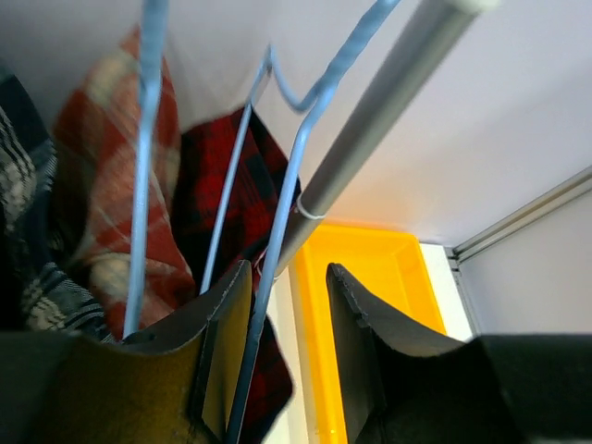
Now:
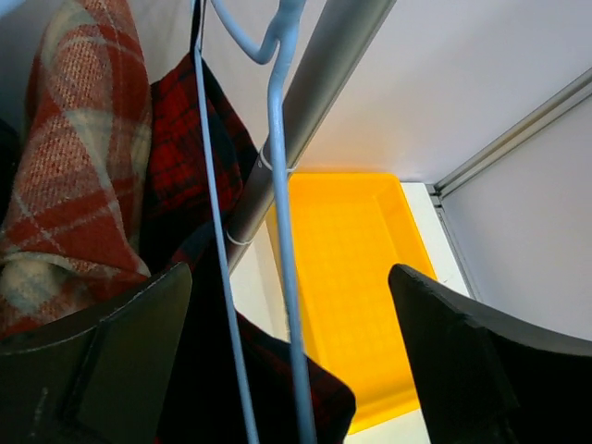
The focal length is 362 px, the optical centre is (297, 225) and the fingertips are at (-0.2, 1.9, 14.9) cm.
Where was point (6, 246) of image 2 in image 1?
[97, 249]
